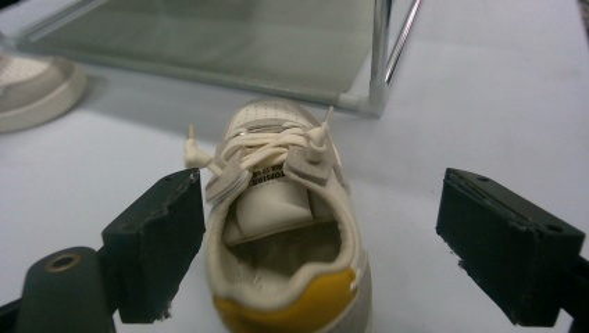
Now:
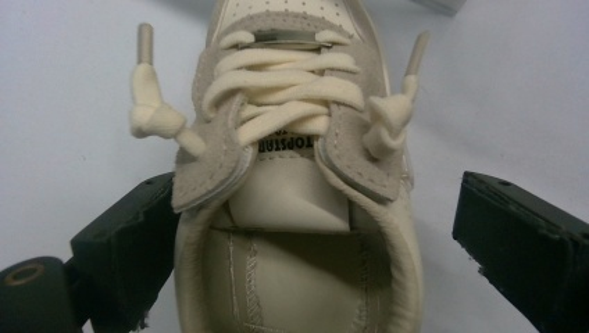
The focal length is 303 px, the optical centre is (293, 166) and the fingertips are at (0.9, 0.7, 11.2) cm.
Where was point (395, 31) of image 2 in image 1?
[343, 131]
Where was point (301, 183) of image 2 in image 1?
[279, 193]
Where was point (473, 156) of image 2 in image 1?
[412, 195]
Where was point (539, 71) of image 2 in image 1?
[443, 139]
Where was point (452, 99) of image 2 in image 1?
[389, 162]
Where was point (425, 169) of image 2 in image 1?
[380, 211]
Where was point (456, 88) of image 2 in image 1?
[390, 156]
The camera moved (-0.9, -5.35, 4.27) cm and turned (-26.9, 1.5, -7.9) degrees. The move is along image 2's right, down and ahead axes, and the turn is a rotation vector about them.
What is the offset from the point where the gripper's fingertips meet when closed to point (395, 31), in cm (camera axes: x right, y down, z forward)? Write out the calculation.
Same point in image 1: (343, 131)
Lens distortion: small
Without the rotation = (343, 131) rotated by (26.9, -1.5, 7.9) degrees = (359, -24)
Parallax in y = -24 − 31 = -55 px
Pixels from centre = -24 − 166 = -190 px
Depth = (focal length × move down − pixels from centre × move ahead) / parallax = (303 × (-5.35) − (-190) × 4.27) / (-55) = (-1621.05 − (-811.3)) / (-55) = -809.75 / (-55) = 14.7 cm
Right of the camera = (x − centre x) × depth / focal length = (395 − 293) × 14.7 / 303 = 4.9 cm
Down from the camera = (y − centre y) × depth / focal length = (31 − 166) × 14.7 / 303 = -6.5 cm
From the fingertips = (right, down, depth) − fingertips = (4.9, -6.5, 14.7) − (0.9, 0.7, 11.2) = (4.0, -7.2, 3.5) cm
Between the fingers? no
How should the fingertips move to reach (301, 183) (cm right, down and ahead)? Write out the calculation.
Same point in image 1: (279, 193)
Lens distortion: small
Without the rotation = (279, 193) rotated by (26.9, -1.5, 7.9) degrees = (276, 42)
Parallax in y = 42 − 183 = -141 px
Pixels from centre = 42 − 166 = -124 px
Depth = (focal length × move down − pixels from centre × move ahead) / parallax = (303 × (-5.35) − (-124) × 4.27) / (-141) = (-1621.05 − (-529.48)) / (-141) = -1091.57 / (-141) = 7.7 cm
Right of the camera = (x − centre x) × depth / focal length = (301 − 293) × 7.7 / 303 = 0.2 cm
Down from the camera = (y − centre y) × depth / focal length = (183 − 166) × 7.7 / 303 = 0.4 cm
From the fingertips = (right, down, depth) − fingertips = (0.2, 0.4, 7.7) − (0.9, 0.7, 11.2) = (-0.7, -0.3, -3.5) cm
Between the fingers? maybe
